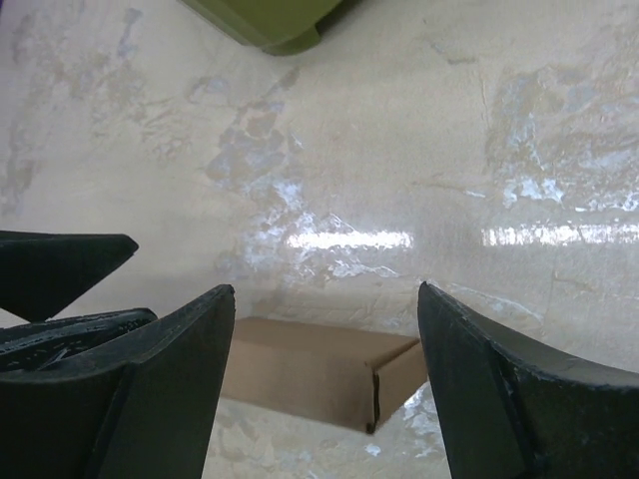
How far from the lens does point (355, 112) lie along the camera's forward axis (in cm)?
27.1

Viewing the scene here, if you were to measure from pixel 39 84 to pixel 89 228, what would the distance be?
0.799 ft

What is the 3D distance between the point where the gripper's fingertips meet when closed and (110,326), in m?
0.098

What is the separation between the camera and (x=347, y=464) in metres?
0.245

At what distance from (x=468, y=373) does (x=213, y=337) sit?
0.076 m

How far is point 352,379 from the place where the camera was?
0.161 meters

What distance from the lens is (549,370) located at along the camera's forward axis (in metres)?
0.069

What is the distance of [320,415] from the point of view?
166mm

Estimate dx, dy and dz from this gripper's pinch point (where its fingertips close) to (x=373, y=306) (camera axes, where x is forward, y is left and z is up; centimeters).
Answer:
(9.9, -3.1, -2.1)

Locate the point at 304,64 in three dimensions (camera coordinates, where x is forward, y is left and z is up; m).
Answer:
(0.298, 0.018, 0.138)

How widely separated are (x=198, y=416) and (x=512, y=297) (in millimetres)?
172

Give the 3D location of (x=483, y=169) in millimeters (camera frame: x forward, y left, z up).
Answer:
(226, -90, 44)

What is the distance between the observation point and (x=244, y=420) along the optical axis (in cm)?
28.6

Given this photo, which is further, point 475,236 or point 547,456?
point 475,236

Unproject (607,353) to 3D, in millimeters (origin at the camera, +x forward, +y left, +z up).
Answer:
(189, -136, -53)

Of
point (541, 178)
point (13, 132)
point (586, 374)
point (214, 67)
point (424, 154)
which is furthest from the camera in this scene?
point (13, 132)

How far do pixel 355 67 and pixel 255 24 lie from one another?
7.3 centimetres

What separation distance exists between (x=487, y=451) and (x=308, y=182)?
0.734 feet

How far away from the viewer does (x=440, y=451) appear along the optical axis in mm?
220

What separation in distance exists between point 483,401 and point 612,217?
0.160 meters

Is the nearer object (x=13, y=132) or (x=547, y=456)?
(x=547, y=456)

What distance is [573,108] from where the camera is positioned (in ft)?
0.682

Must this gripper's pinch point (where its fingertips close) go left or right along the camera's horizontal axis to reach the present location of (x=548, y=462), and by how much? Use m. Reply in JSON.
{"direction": "right", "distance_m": 0.039}

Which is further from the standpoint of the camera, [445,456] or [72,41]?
[72,41]

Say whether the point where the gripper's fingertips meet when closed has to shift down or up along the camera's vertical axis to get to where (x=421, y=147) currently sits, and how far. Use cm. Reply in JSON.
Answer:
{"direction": "up", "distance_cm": 8.0}

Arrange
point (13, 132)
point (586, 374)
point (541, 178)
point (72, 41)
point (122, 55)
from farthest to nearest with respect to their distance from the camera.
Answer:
point (13, 132) > point (72, 41) > point (122, 55) > point (541, 178) > point (586, 374)

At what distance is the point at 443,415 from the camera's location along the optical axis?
11.7 cm
